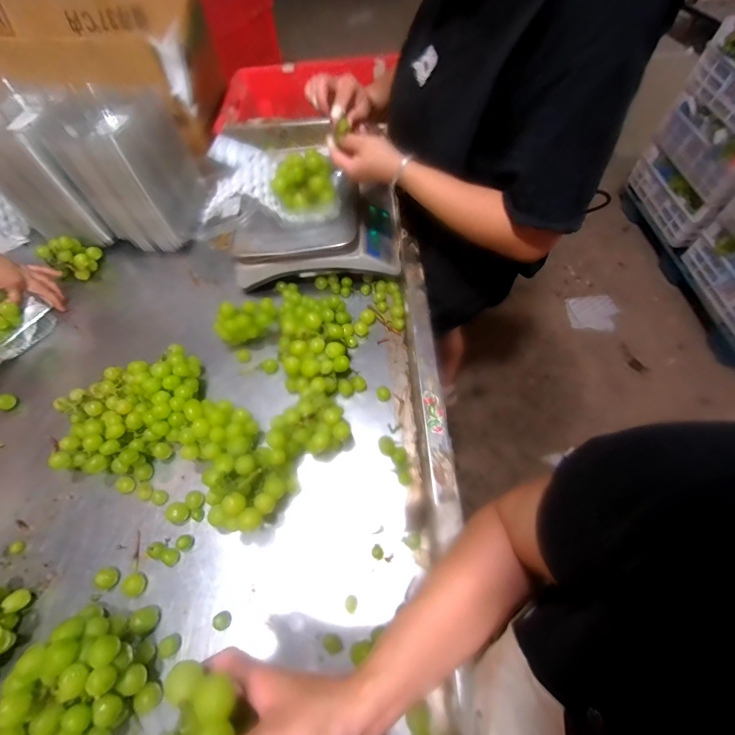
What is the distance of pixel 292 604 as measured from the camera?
0.486 metres

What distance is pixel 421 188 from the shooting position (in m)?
0.528

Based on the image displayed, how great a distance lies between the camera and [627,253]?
1.749m

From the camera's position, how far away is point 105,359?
745mm

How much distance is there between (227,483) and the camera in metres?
0.492

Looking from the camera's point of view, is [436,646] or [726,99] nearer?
[436,646]

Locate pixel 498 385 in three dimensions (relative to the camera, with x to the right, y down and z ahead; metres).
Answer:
(0.538, 0.072, 1.478)

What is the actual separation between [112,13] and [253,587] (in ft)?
5.177

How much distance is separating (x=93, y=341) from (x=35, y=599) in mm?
466

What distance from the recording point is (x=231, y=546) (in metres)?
0.517

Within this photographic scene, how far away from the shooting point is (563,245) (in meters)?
1.776

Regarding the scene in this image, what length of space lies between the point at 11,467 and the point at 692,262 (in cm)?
224.6

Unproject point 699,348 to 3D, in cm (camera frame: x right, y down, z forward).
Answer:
(137.8, -7.9, 150.1)

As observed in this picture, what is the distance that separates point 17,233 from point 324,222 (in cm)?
76.2

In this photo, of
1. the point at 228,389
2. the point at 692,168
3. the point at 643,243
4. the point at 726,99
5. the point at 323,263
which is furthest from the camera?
the point at 643,243

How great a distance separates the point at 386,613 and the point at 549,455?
3.641 feet

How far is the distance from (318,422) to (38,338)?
24.71 inches

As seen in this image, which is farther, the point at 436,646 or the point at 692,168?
the point at 692,168

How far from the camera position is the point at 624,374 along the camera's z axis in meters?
1.486

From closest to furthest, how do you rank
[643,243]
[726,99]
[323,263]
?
[323,263] < [726,99] < [643,243]

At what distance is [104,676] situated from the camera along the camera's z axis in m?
0.393

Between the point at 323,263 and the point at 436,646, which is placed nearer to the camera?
the point at 436,646

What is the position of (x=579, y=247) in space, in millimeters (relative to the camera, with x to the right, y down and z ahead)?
(1037, -588, 1769)
